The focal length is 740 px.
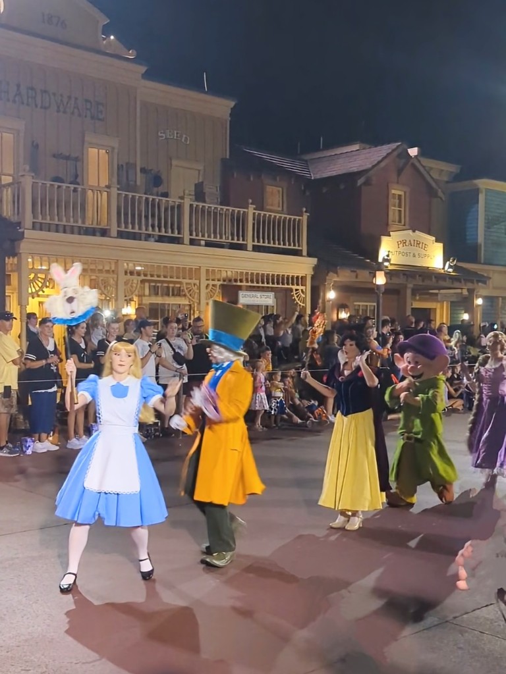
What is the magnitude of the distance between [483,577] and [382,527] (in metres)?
1.40

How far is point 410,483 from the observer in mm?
7309

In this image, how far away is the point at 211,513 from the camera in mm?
5516

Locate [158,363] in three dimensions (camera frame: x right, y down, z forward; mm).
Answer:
(-1427, 403, 11234)

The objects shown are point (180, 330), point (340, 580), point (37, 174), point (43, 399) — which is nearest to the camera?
point (340, 580)

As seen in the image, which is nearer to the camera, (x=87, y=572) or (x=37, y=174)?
(x=87, y=572)

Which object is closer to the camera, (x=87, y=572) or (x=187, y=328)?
(x=87, y=572)

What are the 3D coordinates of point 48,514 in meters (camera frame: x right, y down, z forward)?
(-1.90, 1.65, 6.90)

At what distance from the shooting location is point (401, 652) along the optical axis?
412 cm

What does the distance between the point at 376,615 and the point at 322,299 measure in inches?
580

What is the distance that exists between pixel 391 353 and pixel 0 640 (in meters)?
10.8

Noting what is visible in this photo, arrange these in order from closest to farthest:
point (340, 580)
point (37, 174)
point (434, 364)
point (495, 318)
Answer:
point (340, 580), point (434, 364), point (37, 174), point (495, 318)

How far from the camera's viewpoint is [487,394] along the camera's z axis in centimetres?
847

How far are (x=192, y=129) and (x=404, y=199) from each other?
787 centimetres

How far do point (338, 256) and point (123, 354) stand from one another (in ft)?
50.5

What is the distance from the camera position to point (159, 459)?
31.7 feet

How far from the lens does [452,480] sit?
730cm

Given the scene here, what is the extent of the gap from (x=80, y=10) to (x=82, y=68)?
1.16 metres

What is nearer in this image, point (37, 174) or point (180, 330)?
point (180, 330)

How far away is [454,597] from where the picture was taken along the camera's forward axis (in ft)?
16.3

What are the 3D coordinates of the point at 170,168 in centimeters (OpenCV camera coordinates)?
(-200, -409, 1811)

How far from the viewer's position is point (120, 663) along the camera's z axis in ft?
13.0

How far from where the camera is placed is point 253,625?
447 centimetres
